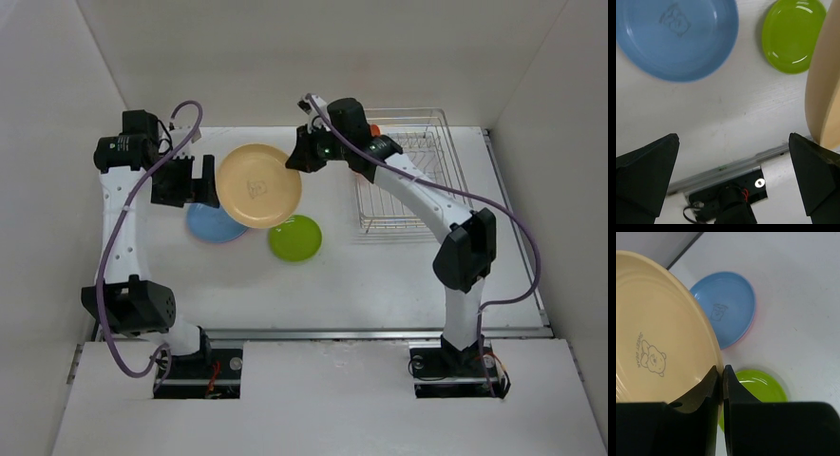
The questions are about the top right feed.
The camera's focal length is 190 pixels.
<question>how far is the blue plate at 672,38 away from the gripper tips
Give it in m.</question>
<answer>I'd put it at 0.253 meters.</answer>
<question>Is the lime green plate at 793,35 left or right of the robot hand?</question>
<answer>Should be right.</answer>
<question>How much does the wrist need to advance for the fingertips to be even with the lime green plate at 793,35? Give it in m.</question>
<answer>The lime green plate at 793,35: 0.283 meters.</answer>
